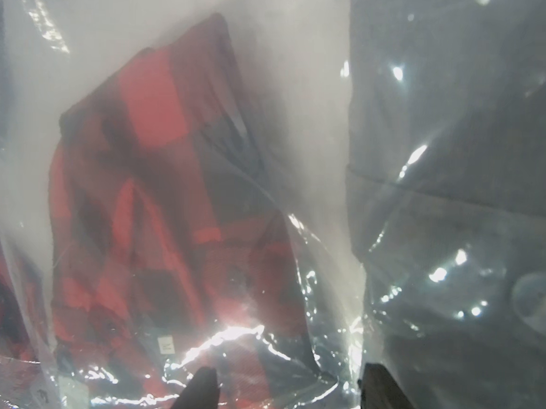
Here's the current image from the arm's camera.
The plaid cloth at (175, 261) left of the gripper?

Yep.

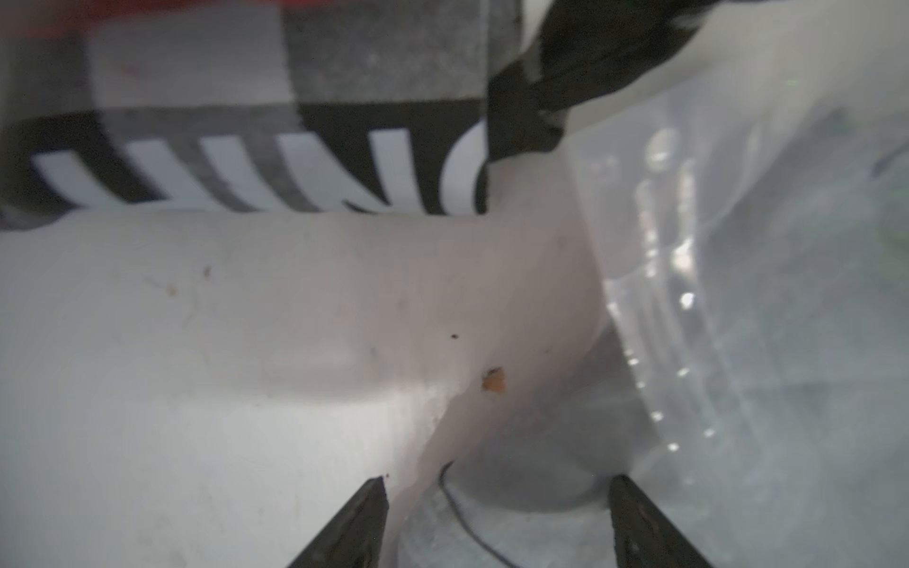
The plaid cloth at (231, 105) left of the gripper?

Yep.

